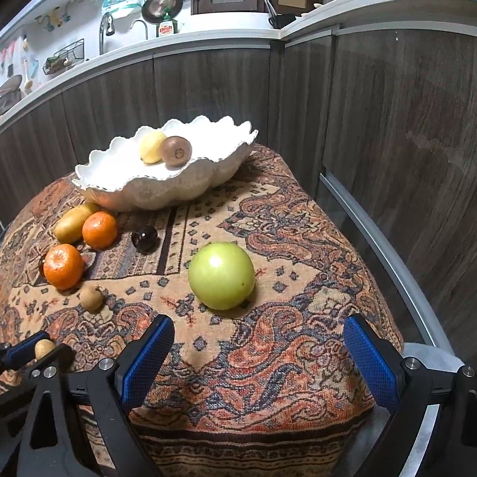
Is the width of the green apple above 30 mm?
Yes

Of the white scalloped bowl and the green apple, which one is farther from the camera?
The white scalloped bowl

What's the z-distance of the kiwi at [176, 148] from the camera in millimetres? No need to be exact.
Roughly 314 mm

